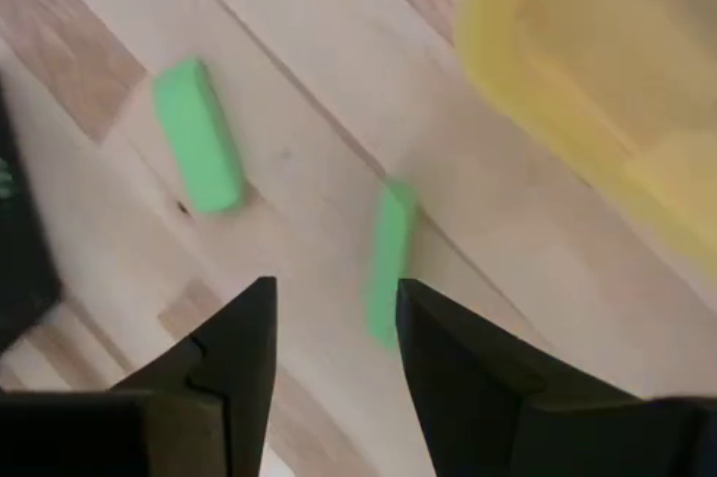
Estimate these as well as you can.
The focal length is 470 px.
Using clock directions with 12 straight ahead, is the lettered green eraser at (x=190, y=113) nearer 3 o'clock or 9 o'clock for someone in front of the camera facing it? Format: JSON
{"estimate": "3 o'clock"}
Viewed in portrait after an anticlockwise quarter-turn, does the lettered green eraser lie toward the bottom or top? Format: JSON
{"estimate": "bottom"}
